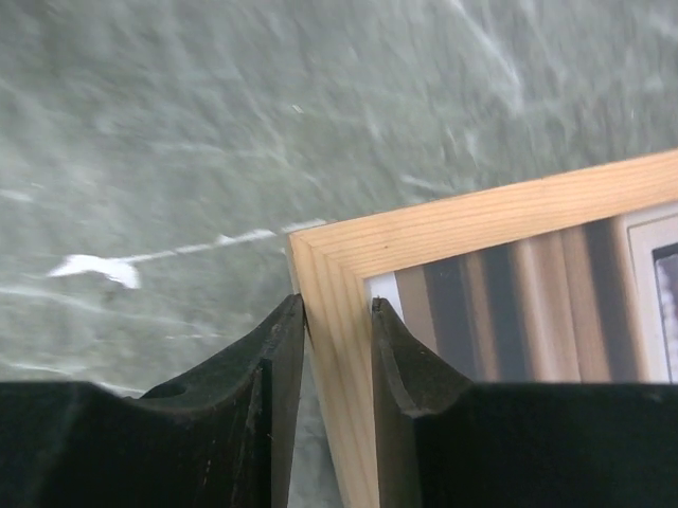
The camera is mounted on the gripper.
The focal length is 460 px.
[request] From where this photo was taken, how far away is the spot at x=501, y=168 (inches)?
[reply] 8.1
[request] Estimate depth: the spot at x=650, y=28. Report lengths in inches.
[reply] 8.3
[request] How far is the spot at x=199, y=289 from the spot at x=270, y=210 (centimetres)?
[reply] 4.3
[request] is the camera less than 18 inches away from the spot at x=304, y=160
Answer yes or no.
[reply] yes
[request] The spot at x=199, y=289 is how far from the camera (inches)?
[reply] 7.4
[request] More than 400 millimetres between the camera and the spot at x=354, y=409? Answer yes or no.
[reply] no
